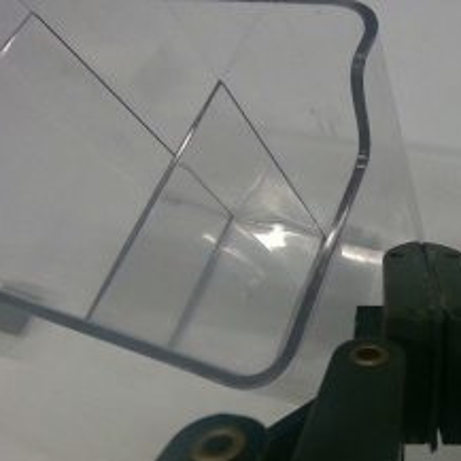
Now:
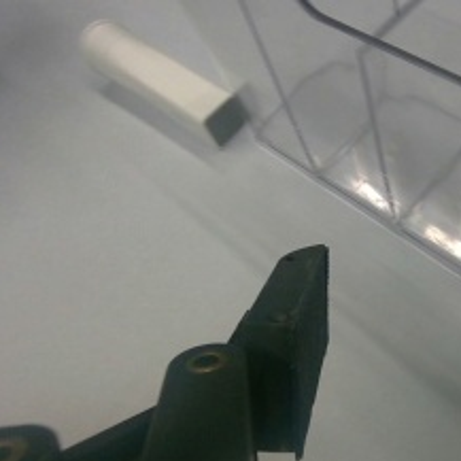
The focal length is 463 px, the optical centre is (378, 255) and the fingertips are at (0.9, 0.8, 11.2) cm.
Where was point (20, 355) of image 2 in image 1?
out of view
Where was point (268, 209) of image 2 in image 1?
[87, 386]
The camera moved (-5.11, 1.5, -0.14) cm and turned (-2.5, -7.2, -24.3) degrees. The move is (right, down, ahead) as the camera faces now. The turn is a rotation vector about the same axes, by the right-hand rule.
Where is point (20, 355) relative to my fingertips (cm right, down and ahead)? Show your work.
Same point in image 1: out of view, so can't triangulate
Depth by eye ≈ 17.3 cm
Right of the camera ≈ -13.6 cm
Down from the camera ≈ 3.8 cm
Offset = (right, down, depth) - fingertips = (-13.6, 3.8, 17.3) - (0.9, 0.8, 11.2) = (-14.5, 3.0, 6.1) cm
Between the fingers? no
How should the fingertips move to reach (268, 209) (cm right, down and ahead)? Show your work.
Same point in image 1: (87, 386)
Lens distortion: small
Without the rotation = (87, 386) rotated by (2.5, 7.2, 24.3) degrees = (141, 247)
Parallax in x = 141 - 268 = -127 px
Pixels from centre = 141 - 378 = -237 px
Depth = (focal length × move right - pixels from centre × move ahead) / parallax = (463 × (-5.11) - (-237) × (-0.14)) / (-127) = (-2365.93 - 33.18) / (-127) = -2399.11 / (-127) = 18.9 cm
Right of the camera = (x - centre x) × depth / focal length = (268 - 378) × 18.9 / 463 = -4.5 cm
Down from the camera = (y - centre y) × depth / focal length = (209 - 255) × 18.9 / 463 = -1.9 cm
Offset = (right, down, depth) - fingertips = (-4.5, -1.9, 18.9) - (0.9, 0.8, 11.2) = (-5.4, -2.7, 7.7) cm
Between the fingers? no
